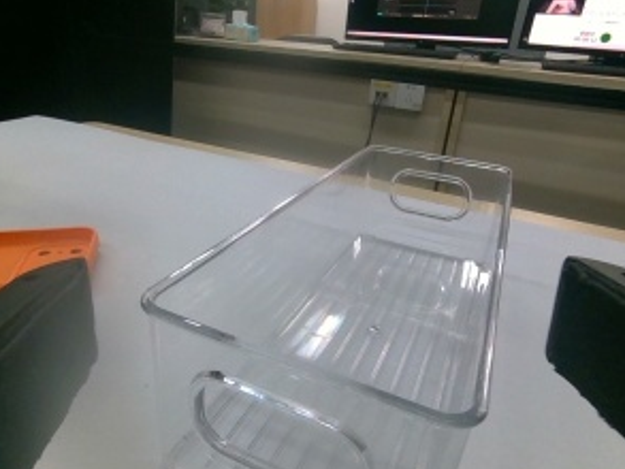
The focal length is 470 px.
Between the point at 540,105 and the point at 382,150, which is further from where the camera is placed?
the point at 540,105

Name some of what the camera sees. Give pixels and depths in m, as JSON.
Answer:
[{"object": "bin", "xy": [340, 305], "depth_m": 0.279}]

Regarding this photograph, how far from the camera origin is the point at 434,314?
27.9 centimetres

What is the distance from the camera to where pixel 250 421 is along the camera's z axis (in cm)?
15.3

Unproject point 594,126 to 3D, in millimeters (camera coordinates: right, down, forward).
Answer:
(782, -300, 1350)

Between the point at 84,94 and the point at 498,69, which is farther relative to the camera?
the point at 84,94

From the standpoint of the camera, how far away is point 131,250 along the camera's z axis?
318 millimetres

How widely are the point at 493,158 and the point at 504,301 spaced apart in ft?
4.235

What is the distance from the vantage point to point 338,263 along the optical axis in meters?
0.326

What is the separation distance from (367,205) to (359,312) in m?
0.113

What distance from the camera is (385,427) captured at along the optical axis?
11.2cm

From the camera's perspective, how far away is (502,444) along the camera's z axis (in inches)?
7.67

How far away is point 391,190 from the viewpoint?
35.2 centimetres

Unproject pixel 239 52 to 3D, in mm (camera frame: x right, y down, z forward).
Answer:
(-257, -640, 1616)

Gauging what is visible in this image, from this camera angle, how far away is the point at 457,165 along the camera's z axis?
12.85 inches

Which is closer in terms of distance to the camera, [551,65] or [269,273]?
[269,273]

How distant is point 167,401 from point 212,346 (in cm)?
3.2

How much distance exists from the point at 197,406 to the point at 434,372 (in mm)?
137
